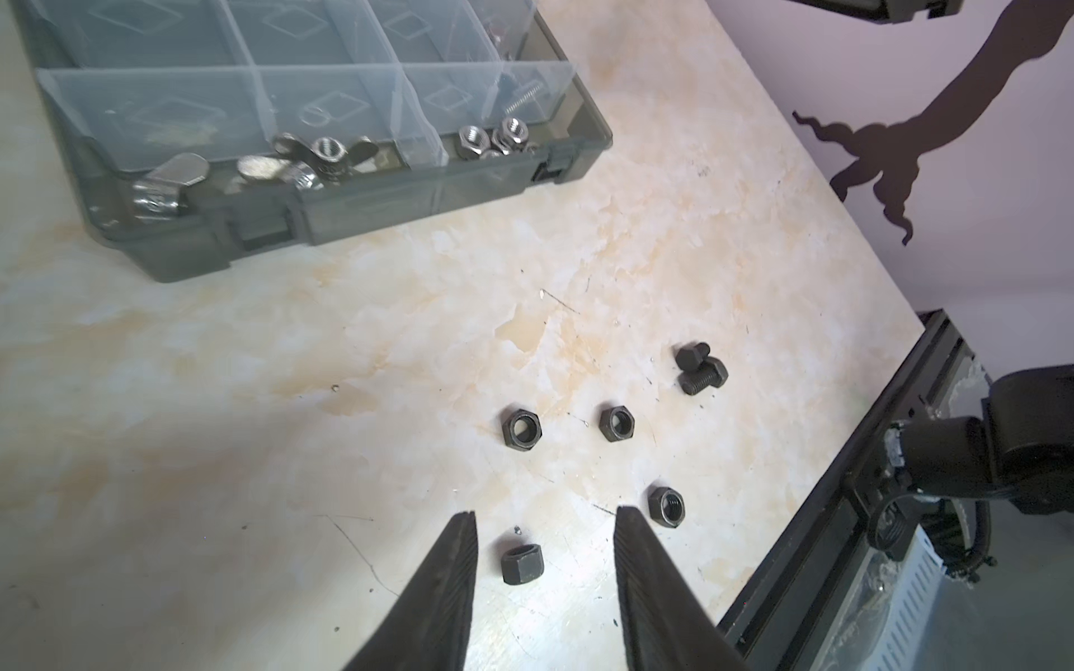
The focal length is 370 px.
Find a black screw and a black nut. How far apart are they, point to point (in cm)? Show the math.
Black screw: pixel (710, 376), depth: about 29.3 cm
Black nut: pixel (523, 560), depth: about 19.1 cm
Gap in the image plane: about 15.9 cm
Depth gap = 29.3 - 19.1 = 10.2 cm
Total distance = sqrt(gap in the image plane^2 + depth gap^2) = sqrt(15.9^2 + 10.2^2) = 18.9 cm
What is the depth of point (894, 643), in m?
0.290
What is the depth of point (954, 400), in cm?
45.6
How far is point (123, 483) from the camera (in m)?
0.157
